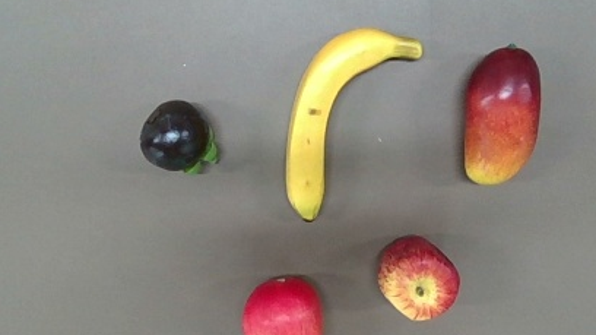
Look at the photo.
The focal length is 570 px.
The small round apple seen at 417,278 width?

2.9 inches

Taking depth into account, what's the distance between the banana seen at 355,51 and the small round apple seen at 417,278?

8.0 inches

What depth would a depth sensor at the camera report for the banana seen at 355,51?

19.3 inches

